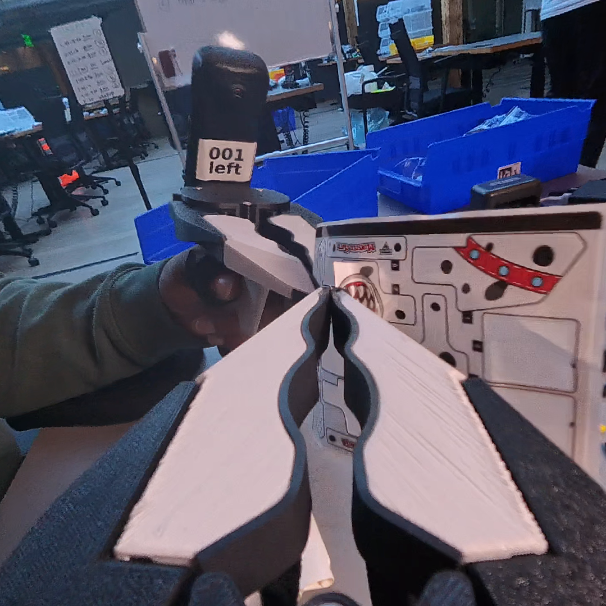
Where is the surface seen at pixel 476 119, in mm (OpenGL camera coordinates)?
(322, 329, -833)

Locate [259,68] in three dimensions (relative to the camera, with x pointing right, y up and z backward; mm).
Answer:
(-24, 139, -288)

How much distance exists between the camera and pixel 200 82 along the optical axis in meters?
0.28

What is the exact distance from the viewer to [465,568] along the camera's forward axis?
0.190 feet

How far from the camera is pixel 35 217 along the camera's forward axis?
4.42 metres

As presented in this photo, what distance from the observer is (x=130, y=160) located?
248.8 centimetres

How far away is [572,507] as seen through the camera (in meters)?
0.06

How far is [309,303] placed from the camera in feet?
0.41

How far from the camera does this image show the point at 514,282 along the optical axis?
13.0 centimetres

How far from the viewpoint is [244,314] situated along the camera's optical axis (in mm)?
269

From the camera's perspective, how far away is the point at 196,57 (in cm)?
28.1
